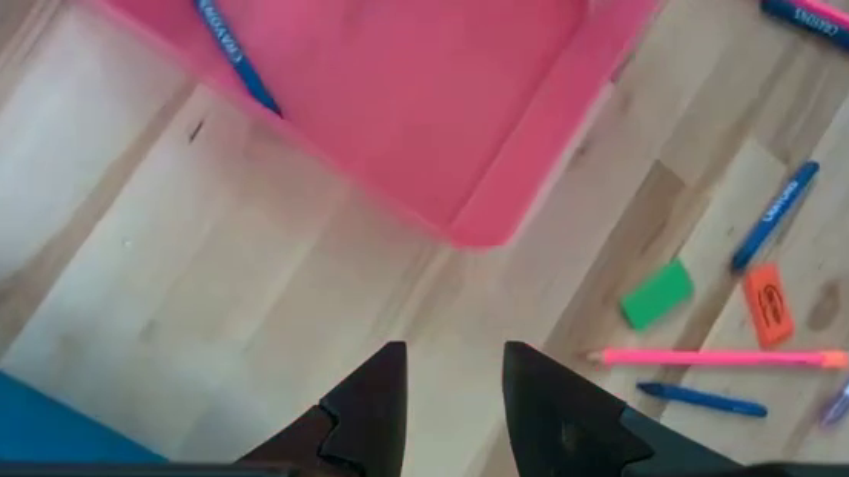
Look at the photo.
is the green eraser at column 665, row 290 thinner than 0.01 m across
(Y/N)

N.

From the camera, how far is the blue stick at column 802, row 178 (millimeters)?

Around 301 mm.

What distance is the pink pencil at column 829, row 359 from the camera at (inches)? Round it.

Around 12 in.

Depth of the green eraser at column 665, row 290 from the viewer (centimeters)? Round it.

Around 29 cm.

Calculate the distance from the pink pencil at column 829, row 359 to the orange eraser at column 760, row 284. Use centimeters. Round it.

Around 7 cm.

